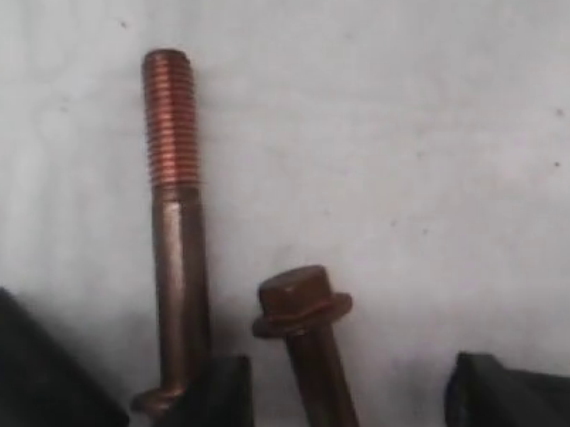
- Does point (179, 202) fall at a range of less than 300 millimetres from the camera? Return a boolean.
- true
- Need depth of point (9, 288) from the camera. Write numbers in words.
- one hundred thirty-five millimetres
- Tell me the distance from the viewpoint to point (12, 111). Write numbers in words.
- one hundred thirty-six millimetres
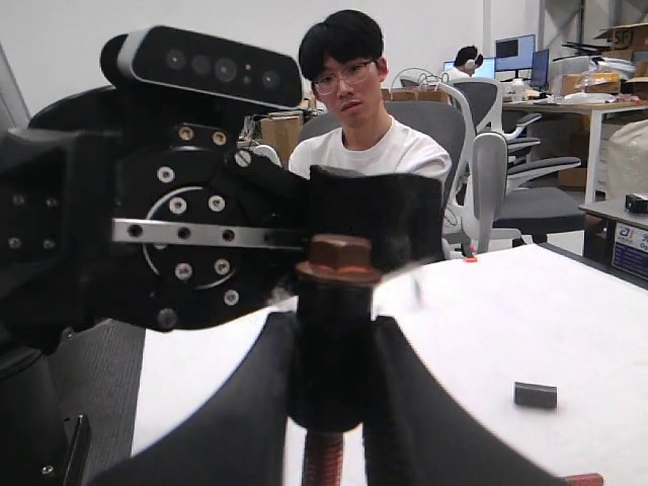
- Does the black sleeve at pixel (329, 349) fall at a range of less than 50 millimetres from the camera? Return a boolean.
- false
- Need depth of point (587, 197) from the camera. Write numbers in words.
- three thousand one hundred seventy-five millimetres
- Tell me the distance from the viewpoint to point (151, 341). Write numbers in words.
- five hundred ninety millimetres
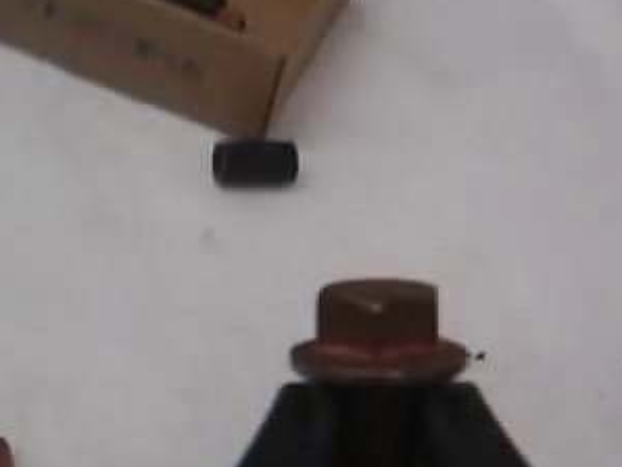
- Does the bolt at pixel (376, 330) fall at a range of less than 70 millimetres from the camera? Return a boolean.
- false
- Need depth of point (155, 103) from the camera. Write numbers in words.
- four hundred forty millimetres
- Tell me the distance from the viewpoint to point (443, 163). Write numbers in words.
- four hundred fifty-nine millimetres
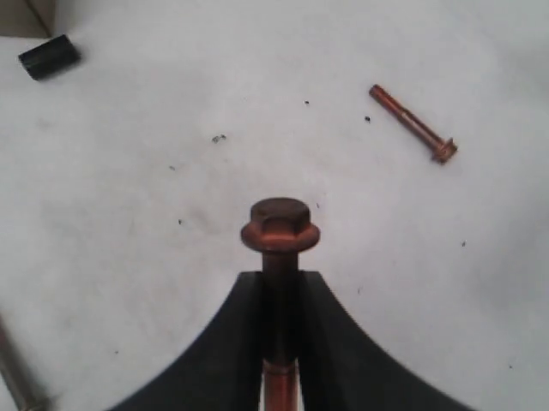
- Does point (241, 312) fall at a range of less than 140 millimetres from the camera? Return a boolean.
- true
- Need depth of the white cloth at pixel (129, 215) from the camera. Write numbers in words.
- two hundred ninety-three millimetres
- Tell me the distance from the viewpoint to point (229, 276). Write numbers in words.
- two hundred eighty-seven millimetres
